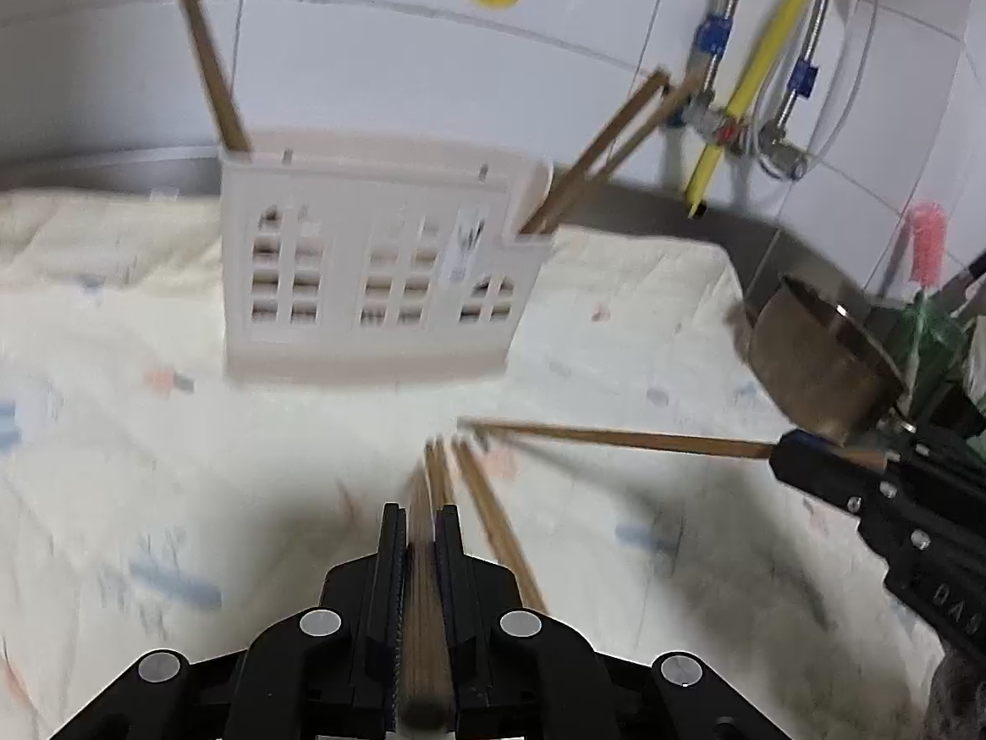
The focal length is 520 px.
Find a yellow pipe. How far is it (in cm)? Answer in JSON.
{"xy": [757, 69], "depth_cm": 36.3}
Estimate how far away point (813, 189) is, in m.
0.495
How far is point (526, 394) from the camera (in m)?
0.355
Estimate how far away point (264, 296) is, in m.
0.272
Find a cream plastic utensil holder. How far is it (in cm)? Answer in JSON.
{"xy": [371, 256], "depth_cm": 26.7}
